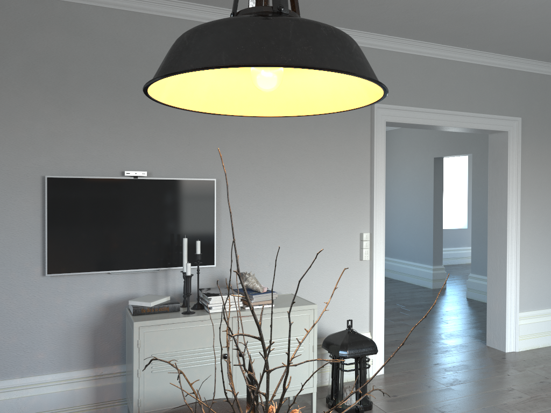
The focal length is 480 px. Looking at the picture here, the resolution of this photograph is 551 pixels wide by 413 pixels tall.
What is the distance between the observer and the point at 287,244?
11.7ft

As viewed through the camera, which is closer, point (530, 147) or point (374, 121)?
point (374, 121)

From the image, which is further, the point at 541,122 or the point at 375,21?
the point at 541,122

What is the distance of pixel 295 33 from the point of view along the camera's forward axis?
0.81 metres

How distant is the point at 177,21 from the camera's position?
10.5 feet

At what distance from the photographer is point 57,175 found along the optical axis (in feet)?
9.63

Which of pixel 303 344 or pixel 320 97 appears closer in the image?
pixel 320 97

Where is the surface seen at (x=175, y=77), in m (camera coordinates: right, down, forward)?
(-0.22, -0.28, 1.07)

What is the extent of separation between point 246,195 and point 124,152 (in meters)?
0.88

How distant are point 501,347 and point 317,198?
96.3 inches

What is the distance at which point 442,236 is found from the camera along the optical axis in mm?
7639

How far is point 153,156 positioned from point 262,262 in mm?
1084

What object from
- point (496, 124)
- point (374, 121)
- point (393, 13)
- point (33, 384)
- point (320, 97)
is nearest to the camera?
point (320, 97)

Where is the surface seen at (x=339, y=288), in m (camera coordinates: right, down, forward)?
(0.50, 0.67, 3.75)

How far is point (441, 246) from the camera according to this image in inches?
301

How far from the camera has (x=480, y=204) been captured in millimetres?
6692

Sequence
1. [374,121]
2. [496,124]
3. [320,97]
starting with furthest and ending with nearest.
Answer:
[496,124] > [374,121] > [320,97]

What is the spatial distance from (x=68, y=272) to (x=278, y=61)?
8.51 feet

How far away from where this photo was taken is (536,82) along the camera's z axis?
4.59m

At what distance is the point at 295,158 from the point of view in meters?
3.58

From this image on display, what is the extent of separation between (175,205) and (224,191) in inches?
14.5

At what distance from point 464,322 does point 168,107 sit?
4.22 m

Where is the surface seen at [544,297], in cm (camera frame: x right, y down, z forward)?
(264, 93, 468)
